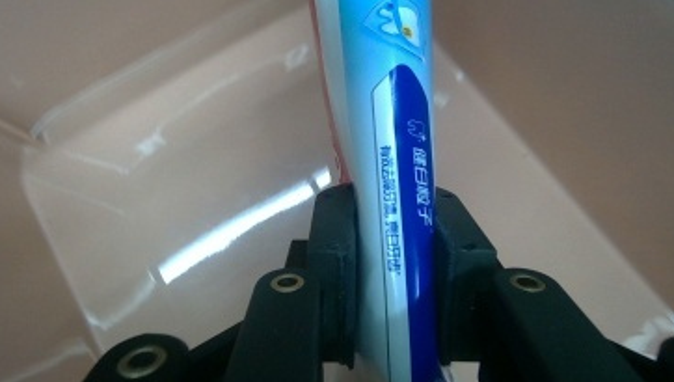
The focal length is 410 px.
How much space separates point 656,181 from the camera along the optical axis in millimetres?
119

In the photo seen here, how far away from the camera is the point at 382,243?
3.22 inches

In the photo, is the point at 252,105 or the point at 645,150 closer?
the point at 645,150

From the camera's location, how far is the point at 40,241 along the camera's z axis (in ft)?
0.513

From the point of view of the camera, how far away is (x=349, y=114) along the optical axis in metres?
0.087

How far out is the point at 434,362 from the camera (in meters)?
0.079

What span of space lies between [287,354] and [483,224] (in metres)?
0.117

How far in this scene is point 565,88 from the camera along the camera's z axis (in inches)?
5.12

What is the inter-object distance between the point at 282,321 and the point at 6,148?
0.533 feet

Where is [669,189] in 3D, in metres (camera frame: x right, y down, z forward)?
(0.099, -0.001, 0.117)

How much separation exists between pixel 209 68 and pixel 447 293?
0.478 ft

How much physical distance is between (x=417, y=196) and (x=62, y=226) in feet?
0.488

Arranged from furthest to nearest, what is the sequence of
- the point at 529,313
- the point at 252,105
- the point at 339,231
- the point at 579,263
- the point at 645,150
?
1. the point at 252,105
2. the point at 579,263
3. the point at 645,150
4. the point at 339,231
5. the point at 529,313

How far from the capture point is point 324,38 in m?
0.092

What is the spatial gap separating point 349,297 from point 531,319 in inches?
1.33

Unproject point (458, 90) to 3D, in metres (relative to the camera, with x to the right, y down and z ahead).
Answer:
(0.051, -0.042, 0.168)

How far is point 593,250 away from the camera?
0.490 feet

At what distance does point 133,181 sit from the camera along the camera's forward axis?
0.165 metres

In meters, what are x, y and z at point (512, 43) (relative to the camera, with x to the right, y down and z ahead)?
(0.062, -0.051, 0.139)

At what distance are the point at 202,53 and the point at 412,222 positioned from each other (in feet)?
0.459

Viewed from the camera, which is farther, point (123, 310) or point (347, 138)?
point (123, 310)

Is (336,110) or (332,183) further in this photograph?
(332,183)

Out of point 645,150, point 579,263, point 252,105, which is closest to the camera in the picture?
point 645,150
